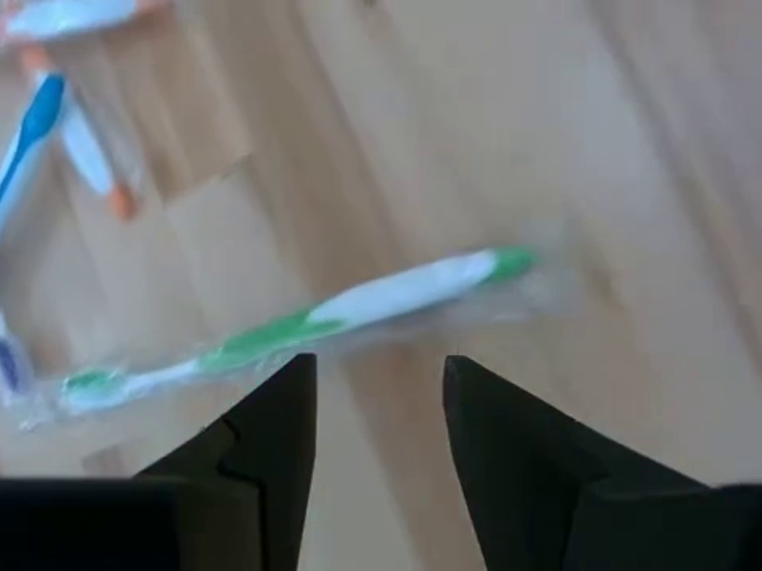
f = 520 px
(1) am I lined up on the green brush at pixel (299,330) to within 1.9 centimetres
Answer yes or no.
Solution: No.
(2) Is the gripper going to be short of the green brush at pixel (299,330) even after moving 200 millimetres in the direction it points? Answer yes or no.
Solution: No.
